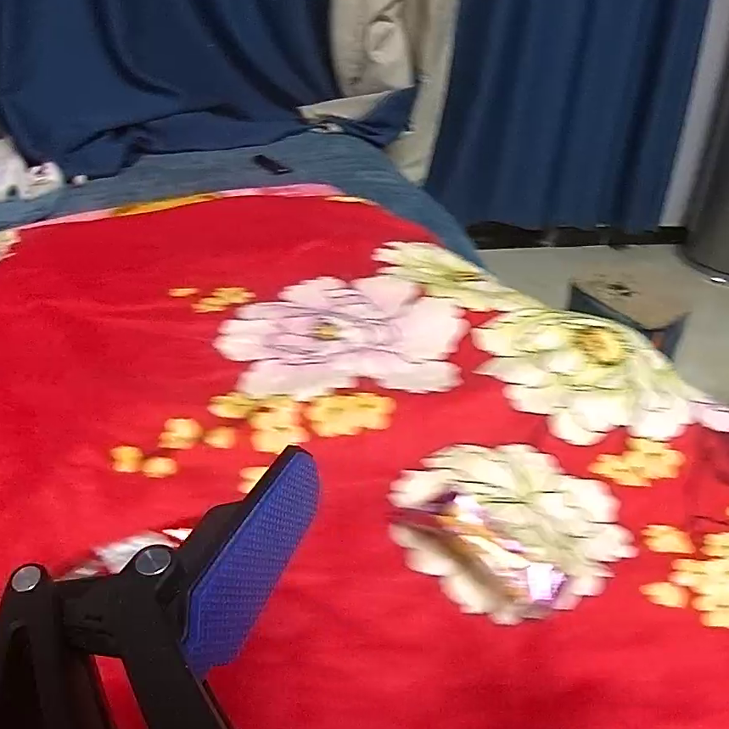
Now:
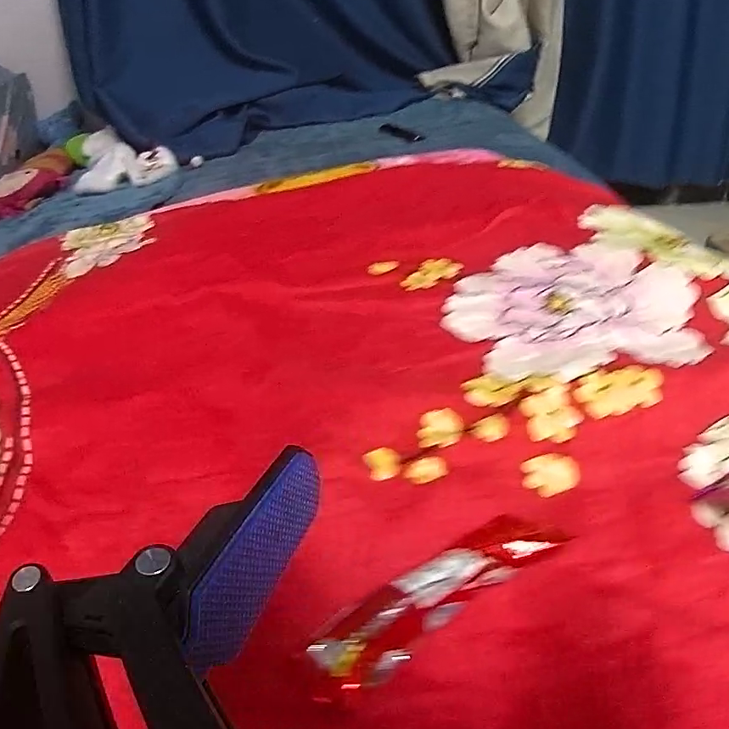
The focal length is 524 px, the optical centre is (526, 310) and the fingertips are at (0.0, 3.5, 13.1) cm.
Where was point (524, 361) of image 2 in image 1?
[275, 382]
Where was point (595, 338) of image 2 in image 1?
[348, 364]
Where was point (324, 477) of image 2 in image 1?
[75, 464]
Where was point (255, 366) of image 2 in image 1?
[57, 371]
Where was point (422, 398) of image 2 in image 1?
[175, 407]
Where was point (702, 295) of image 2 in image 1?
[469, 328]
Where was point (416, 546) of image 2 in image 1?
[131, 529]
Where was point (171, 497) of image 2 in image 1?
out of view
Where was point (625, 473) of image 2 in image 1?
[336, 489]
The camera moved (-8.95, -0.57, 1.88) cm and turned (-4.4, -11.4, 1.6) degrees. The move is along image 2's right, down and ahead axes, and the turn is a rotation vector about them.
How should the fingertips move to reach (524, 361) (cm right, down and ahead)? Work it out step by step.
Same point in image 1: (275, 382)
Lens distortion: too large to triangulate
Depth by eye ≈ 29.2 cm
Right of the camera = (x − centre x) × depth ÷ focal length = (524 − 526) × 29.2 ÷ 524 = -0.1 cm
Down from the camera = (y − centre y) × depth ÷ focal length = (361 − 310) × 29.2 ÷ 524 = 2.8 cm
From the fingertips = (right, down, depth) − fingertips = (-0.1, 2.8, 29.2) − (0.0, 3.5, 13.1) = (-0.1, -0.7, 16.1) cm
Would closing now pinch that exact spot? no
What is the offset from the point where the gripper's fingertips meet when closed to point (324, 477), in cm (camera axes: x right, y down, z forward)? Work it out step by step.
Same point in image 1: (75, 464)
Lens distortion: too large to triangulate
Depth by eye ≈ 19.5 cm
Right of the camera ≈ -8.2 cm
Down from the camera ≈ 6.8 cm
From the fingertips = (right, down, depth) − fingertips = (-8.2, 6.8, 19.5) − (0.0, 3.5, 13.1) = (-8.2, 3.3, 6.4) cm
Would closing now pinch that exact spot? no
